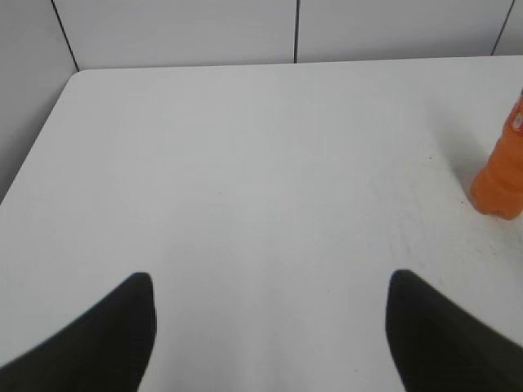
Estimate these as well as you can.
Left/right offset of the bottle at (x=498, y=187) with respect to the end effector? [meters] Right by 0.244 m.
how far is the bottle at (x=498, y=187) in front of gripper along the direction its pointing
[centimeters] About 29.8 cm.
